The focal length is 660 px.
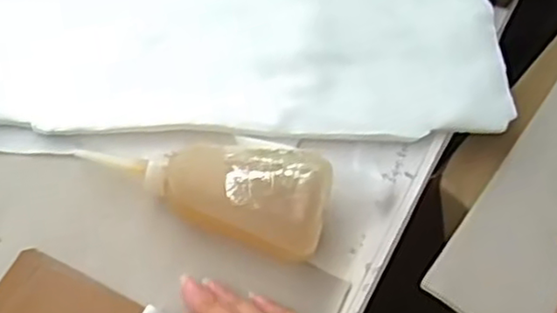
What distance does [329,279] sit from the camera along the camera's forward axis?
0.443 meters

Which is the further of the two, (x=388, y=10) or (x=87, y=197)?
(x=388, y=10)

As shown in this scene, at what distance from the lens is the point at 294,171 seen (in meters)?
0.412

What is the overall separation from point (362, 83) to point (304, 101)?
49mm

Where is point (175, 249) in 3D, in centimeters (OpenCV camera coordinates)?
(-6.8, 6.1, 42.8)

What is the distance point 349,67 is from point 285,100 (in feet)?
0.195

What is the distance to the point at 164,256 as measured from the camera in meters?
0.426

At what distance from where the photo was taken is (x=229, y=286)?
43.0cm

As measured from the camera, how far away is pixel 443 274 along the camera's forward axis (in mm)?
487

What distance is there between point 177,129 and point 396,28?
0.198m

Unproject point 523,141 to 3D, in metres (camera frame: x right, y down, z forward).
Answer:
(0.186, -0.011, 0.552)

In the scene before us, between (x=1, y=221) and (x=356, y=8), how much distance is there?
1.047 ft

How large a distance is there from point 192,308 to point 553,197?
0.287m

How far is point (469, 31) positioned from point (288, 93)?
0.160 meters

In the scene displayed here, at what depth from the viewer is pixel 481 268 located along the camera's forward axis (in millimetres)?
489

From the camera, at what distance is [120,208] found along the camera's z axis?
0.434 meters

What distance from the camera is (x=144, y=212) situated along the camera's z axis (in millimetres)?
434

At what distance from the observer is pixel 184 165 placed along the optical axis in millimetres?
421

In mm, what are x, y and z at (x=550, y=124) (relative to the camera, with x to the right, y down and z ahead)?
(208, -24, 558)
